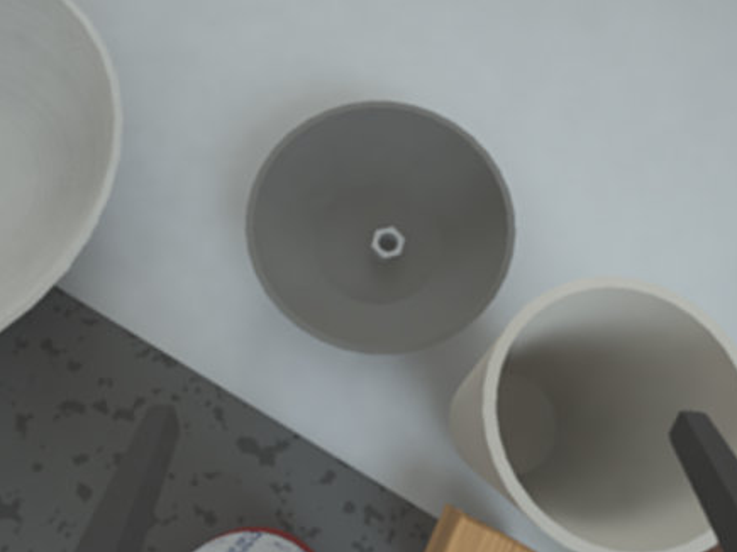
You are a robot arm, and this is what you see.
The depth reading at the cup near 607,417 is 20.2 cm.
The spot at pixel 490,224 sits 24.4 cm from the camera.
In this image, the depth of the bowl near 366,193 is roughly 26.5 cm.
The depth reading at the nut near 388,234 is 25.6 cm.
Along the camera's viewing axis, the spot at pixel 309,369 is 24.7 cm out.
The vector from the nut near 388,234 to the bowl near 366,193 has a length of 2.4 cm.
